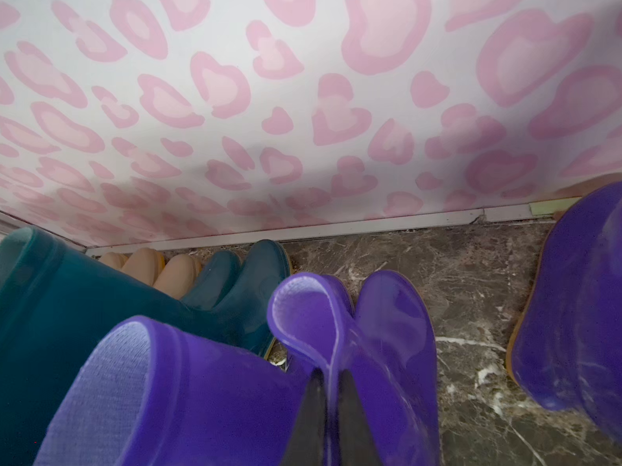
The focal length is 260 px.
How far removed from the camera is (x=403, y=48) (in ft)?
0.699

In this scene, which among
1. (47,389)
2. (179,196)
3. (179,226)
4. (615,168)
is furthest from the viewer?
(179,226)

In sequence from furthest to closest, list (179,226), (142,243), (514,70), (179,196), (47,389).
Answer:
(142,243)
(179,226)
(179,196)
(514,70)
(47,389)

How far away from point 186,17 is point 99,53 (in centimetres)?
10.3

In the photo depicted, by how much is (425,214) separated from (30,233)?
40.9 centimetres

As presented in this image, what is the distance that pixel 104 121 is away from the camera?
1.078 feet

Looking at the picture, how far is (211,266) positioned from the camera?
428 millimetres

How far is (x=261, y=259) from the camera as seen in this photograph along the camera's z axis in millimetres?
392

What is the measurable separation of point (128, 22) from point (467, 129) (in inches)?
12.81

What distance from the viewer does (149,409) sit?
9.5 cm

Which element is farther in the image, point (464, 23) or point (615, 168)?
point (615, 168)

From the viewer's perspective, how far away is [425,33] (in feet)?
0.661

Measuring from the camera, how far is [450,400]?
0.274 metres

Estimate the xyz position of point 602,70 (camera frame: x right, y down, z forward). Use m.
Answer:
(0.239, -0.125, 0.201)

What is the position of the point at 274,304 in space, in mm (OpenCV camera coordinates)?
(-13, 24, 97)

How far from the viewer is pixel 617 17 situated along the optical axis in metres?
0.174

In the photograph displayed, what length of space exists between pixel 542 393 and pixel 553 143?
0.230 m

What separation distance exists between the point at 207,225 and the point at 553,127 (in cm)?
52.0

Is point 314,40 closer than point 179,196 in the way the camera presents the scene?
Yes

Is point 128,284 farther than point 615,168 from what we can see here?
No

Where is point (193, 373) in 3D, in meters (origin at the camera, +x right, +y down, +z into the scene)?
(-0.047, 0.053, 0.110)

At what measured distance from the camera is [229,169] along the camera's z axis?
37.1 centimetres

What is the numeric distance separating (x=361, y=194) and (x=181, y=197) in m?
0.292
